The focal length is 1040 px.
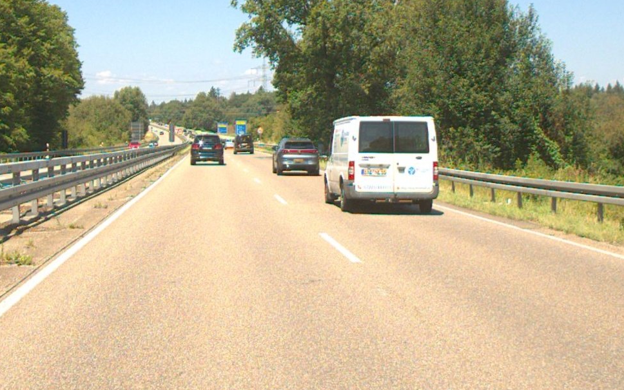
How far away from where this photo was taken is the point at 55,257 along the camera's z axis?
1359 centimetres

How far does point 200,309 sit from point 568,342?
323 cm

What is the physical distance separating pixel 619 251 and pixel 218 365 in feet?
32.0

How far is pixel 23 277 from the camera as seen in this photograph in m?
11.5

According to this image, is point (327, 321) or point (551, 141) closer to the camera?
point (327, 321)

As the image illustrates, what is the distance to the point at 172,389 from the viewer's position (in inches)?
256

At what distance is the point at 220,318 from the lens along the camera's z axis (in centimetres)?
905

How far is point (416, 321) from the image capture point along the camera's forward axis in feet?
29.8

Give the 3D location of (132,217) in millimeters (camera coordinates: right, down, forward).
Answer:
(-3659, 440, 21112)

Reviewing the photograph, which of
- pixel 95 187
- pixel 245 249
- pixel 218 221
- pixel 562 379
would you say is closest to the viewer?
pixel 562 379

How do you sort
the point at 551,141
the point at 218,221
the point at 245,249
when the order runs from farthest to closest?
1. the point at 551,141
2. the point at 218,221
3. the point at 245,249

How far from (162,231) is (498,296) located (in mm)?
8243

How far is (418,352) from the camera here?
7.80 m

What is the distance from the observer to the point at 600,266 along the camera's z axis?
531 inches

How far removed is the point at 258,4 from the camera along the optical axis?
74.3m

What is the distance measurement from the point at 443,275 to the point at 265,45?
219 feet

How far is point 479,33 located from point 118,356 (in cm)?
3906

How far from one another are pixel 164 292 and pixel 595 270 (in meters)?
5.52

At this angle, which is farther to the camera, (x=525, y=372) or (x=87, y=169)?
(x=87, y=169)

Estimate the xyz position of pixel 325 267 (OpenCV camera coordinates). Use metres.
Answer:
(0.15, 0.84, 12.96)

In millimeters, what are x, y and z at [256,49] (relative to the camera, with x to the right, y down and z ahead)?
(-4132, -10477, 77911)

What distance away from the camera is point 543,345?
324 inches

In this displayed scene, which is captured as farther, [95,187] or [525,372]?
[95,187]
